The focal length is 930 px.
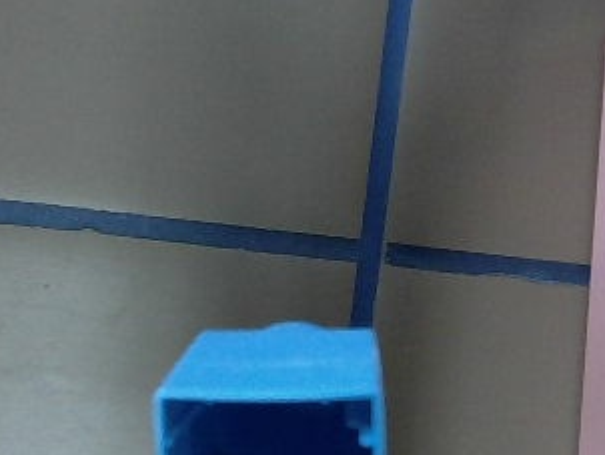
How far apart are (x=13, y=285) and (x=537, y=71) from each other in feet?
0.804

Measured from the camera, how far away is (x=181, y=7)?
399 mm

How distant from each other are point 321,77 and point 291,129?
26 millimetres

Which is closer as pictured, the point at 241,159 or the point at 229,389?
the point at 229,389

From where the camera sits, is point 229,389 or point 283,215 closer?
point 229,389

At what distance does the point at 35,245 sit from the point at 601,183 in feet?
0.805

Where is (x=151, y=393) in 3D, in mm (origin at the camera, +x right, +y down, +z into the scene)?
(-66, 73, 403)

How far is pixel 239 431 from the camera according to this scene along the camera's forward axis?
173mm

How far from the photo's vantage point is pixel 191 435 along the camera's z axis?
153 mm

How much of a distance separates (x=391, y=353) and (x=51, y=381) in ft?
0.489

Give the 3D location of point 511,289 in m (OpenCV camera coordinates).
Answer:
(0.093, 0.028, 0.412)

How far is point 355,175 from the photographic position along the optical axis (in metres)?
0.406

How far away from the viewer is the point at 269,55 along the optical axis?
402 millimetres

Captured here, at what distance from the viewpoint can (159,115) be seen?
400mm

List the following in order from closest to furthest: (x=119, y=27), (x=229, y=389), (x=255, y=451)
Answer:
(x=229, y=389) → (x=255, y=451) → (x=119, y=27)

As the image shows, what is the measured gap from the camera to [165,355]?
403 millimetres

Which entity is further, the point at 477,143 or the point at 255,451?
the point at 477,143

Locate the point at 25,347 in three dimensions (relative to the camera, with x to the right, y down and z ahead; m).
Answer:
(-0.120, 0.052, 0.399)

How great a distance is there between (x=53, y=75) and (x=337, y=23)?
0.401 feet

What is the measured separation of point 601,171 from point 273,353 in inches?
10.93

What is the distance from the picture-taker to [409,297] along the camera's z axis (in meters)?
0.409

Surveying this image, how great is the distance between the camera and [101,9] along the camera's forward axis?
397 millimetres

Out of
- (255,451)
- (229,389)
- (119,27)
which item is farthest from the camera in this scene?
(119,27)
